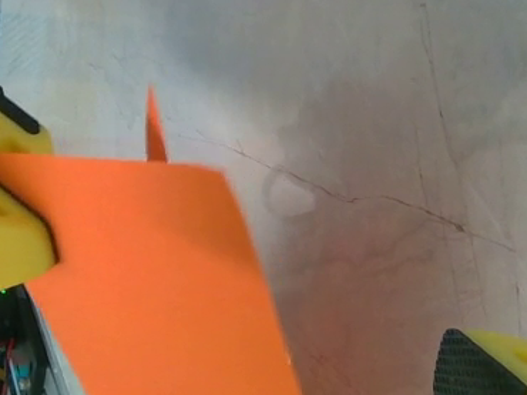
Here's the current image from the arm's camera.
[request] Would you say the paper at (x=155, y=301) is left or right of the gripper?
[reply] left
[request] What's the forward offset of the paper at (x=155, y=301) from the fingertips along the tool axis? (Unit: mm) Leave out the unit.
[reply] 33
